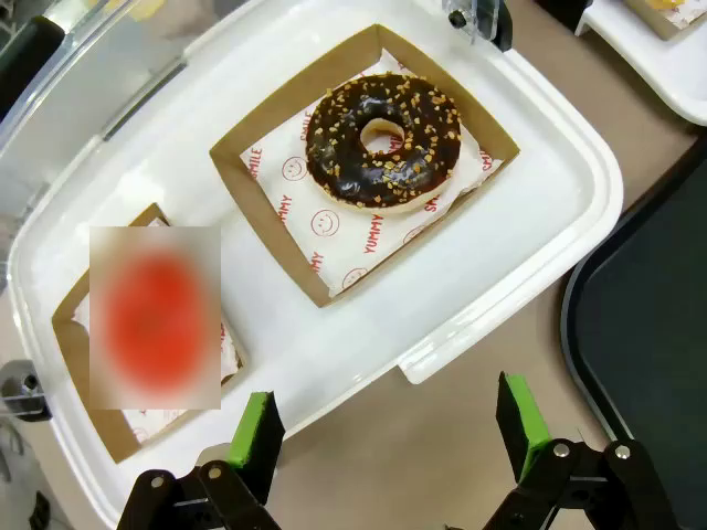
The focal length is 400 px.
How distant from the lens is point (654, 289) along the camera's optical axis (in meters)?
0.210

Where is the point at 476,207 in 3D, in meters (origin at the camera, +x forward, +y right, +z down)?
(0.229, 0.069, -0.047)

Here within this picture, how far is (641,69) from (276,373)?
33.2 cm

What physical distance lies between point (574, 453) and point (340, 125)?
195 millimetres

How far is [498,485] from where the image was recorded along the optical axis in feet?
0.720

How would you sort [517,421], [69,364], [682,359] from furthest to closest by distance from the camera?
[69,364] → [682,359] → [517,421]

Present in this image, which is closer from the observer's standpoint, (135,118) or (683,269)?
(683,269)

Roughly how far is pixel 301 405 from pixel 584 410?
0.179 metres

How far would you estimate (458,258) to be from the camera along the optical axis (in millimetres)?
229

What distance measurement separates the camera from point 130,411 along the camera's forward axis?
0.264m

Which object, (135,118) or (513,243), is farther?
(135,118)

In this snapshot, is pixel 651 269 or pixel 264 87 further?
pixel 264 87

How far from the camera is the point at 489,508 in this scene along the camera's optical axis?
0.718ft

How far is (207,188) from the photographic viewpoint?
0.271 metres

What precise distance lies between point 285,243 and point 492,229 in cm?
12.5

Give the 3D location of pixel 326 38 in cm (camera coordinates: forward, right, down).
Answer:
(26.5, -2.7, -19.0)

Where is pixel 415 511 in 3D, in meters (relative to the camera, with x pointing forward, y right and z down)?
(0.227, 0.035, 0.145)

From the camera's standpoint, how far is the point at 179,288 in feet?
0.744

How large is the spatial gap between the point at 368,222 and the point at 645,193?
0.189 m

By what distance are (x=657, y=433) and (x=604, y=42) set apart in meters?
0.289

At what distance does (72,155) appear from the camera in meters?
0.271

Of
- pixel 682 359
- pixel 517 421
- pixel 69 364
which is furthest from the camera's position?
pixel 69 364

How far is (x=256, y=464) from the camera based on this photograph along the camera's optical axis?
0.385 ft
